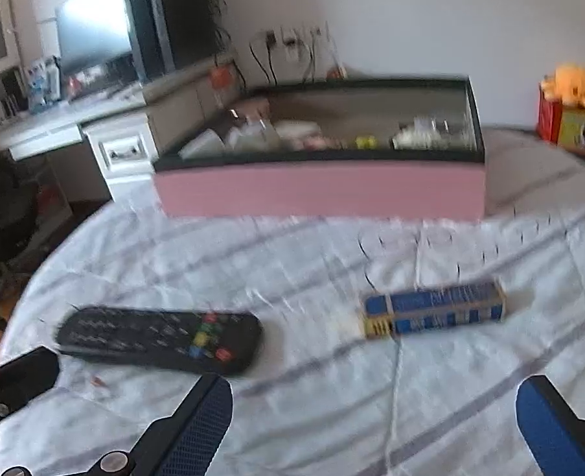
depth at pixel <369, 405> = 0.168 m
viewer distance to pixel <554, 246> = 0.225 m
farther of pixel <518, 257> and the yellow plush toy at <574, 85> = the yellow plush toy at <574, 85>
Euclidean pixel <554, 246>–the yellow plush toy at <574, 85> = 1.001 m
